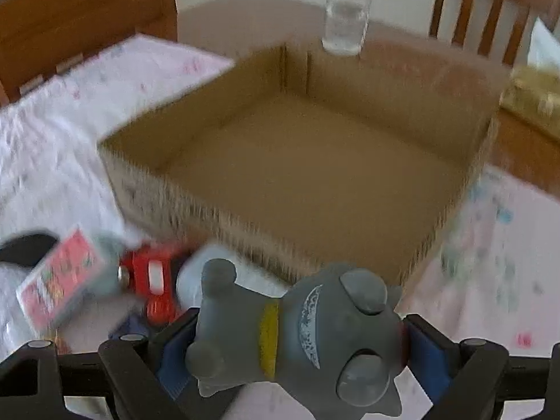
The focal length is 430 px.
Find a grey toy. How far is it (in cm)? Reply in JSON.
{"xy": [331, 340], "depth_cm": 10.7}
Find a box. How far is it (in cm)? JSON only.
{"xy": [308, 159], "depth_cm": 40.1}
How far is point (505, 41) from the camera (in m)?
1.089
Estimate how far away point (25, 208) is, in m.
0.354
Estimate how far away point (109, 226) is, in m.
0.349
